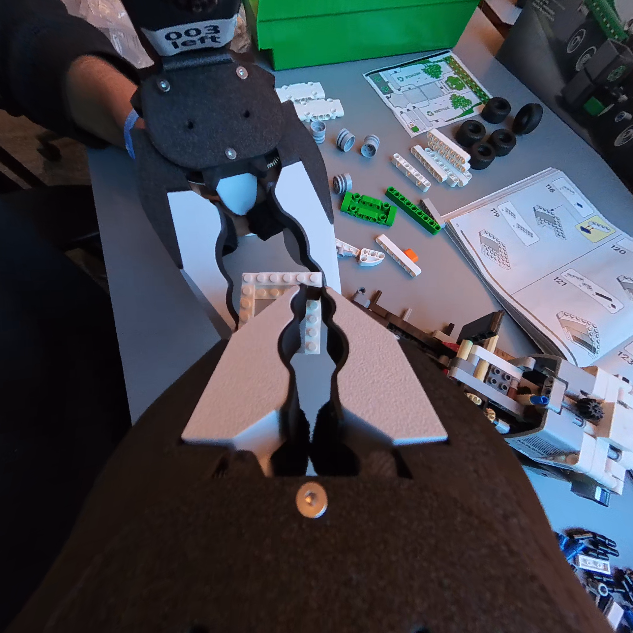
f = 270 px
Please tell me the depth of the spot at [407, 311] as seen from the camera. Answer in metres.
0.246 metres
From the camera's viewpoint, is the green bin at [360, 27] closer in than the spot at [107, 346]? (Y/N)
N
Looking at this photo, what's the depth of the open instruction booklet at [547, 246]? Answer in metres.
0.282 metres
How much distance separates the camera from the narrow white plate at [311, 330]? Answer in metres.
0.152 metres
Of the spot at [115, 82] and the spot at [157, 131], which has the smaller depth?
the spot at [157, 131]
